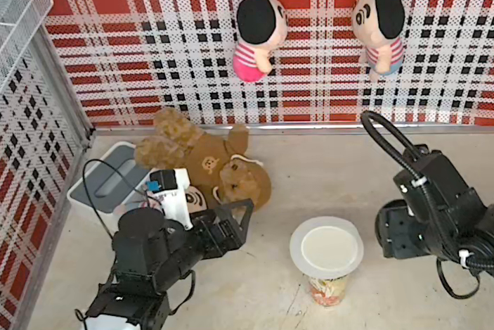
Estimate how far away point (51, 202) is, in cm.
115.2
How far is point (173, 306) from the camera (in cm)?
71.0
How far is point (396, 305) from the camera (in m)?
0.954
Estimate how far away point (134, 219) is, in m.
0.652
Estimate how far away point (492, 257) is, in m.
0.508
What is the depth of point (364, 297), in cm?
96.5
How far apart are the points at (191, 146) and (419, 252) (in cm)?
60.2
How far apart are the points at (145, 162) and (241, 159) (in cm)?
19.3
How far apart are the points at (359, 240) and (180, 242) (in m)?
0.291
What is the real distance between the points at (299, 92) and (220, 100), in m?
0.194
